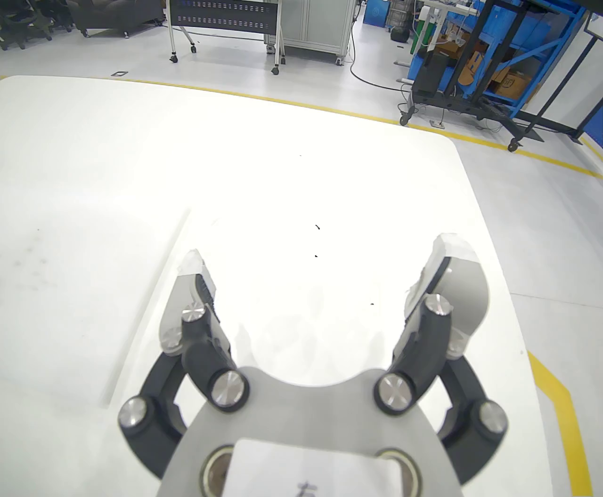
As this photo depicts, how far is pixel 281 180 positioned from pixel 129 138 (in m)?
0.23

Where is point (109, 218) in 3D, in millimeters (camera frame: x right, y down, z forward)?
(-205, -19, 225)

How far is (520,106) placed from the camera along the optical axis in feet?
7.05

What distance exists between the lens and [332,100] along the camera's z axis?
207.1cm

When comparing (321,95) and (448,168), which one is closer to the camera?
(448,168)

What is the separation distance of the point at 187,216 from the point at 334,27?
3.33 metres

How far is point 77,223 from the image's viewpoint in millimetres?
216

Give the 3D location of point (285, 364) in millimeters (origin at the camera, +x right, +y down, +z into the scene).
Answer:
(-14, 101, 174)

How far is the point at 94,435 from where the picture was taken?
13.0 centimetres

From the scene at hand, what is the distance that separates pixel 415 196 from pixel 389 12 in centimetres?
599.4

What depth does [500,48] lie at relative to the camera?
163.6 cm

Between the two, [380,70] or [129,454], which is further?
[380,70]

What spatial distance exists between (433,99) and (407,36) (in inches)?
131.99

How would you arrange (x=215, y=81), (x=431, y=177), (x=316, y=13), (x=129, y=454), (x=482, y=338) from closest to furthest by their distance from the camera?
(x=129, y=454) < (x=482, y=338) < (x=431, y=177) < (x=215, y=81) < (x=316, y=13)

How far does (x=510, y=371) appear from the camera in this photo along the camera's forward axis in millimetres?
195

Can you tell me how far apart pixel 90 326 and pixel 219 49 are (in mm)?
3318

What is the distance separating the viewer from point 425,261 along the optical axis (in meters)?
0.25

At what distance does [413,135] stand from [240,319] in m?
0.41

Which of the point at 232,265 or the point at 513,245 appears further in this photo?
the point at 513,245

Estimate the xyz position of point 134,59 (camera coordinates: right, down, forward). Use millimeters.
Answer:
(-1703, -1775, 2088)

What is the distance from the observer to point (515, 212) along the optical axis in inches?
56.01

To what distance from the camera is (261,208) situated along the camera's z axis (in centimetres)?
26.1

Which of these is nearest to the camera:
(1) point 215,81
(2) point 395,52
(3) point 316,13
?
(1) point 215,81
